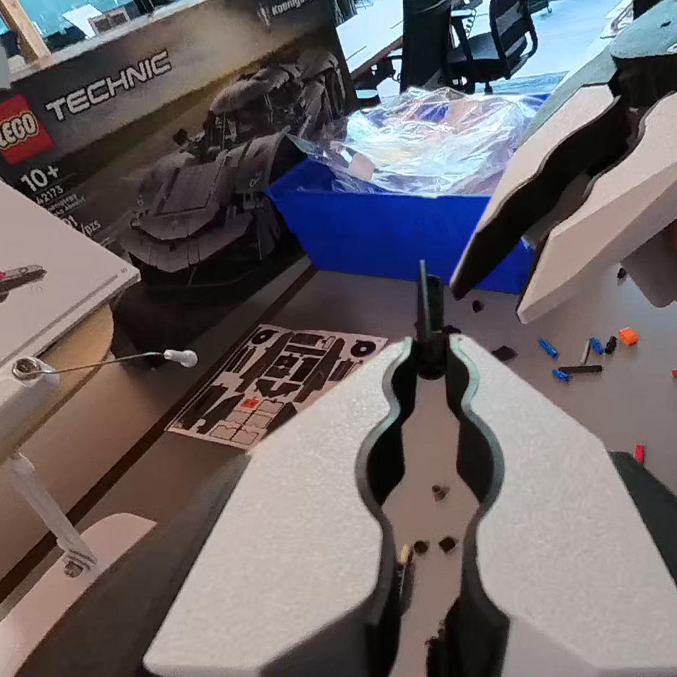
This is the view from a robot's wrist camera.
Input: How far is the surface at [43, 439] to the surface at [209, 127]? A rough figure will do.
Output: Approx. 34 cm
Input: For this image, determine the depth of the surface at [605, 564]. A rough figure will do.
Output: Approx. 7 cm
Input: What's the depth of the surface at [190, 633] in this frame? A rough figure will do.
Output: Approx. 7 cm
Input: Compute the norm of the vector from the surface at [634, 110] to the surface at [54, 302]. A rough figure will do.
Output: Approx. 30 cm
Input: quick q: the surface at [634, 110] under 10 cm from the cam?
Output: No
